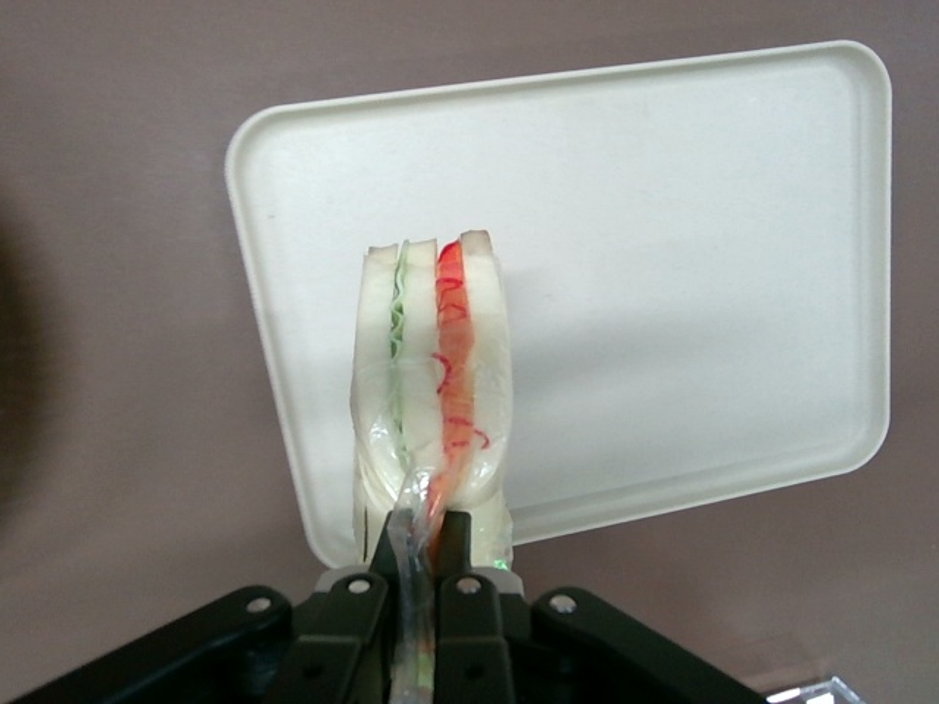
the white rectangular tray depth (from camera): 34.2cm
